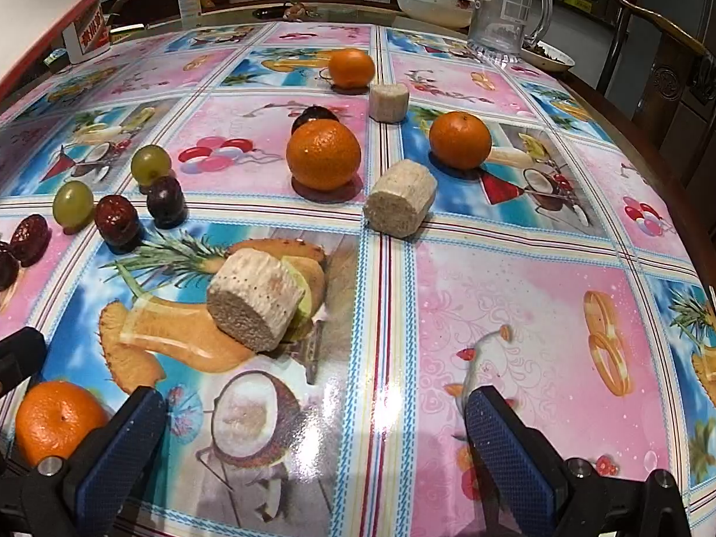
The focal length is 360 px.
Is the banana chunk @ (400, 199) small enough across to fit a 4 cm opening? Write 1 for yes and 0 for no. 1
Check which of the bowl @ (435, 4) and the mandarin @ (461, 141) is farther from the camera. bowl
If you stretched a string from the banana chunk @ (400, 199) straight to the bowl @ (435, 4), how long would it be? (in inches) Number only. 24.0
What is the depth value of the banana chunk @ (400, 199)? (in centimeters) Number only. 13.8
